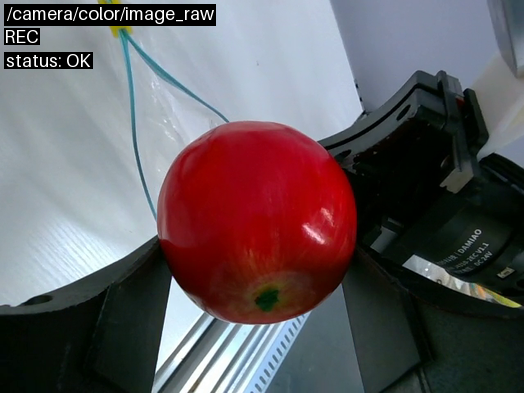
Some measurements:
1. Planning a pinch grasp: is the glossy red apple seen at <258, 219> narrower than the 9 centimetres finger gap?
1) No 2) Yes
2) Yes
